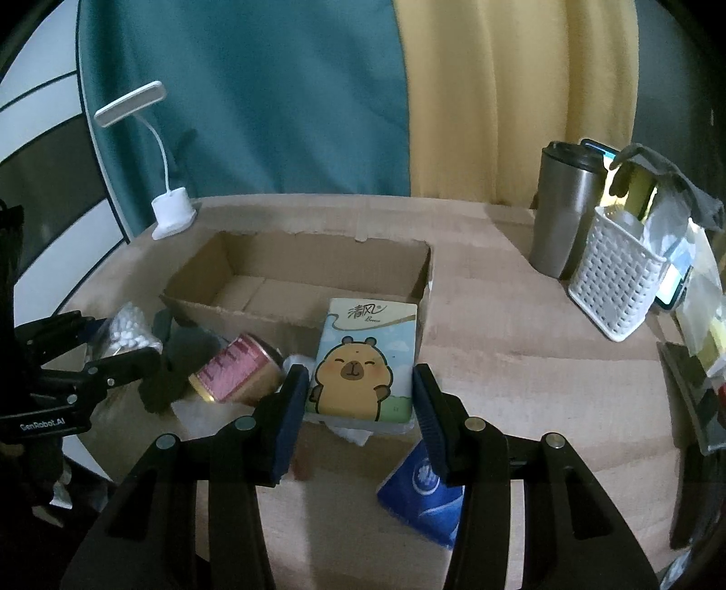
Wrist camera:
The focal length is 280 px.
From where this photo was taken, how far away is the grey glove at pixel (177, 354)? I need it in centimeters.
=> 21.9cm.
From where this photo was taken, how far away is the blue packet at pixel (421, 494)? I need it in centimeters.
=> 14.2cm.
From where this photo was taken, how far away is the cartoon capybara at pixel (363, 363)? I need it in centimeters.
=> 11.8cm.
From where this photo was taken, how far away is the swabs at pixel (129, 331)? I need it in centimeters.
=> 13.9cm.
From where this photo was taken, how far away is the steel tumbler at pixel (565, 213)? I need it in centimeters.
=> 24.3cm.
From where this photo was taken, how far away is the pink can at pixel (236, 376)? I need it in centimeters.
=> 18.4cm.
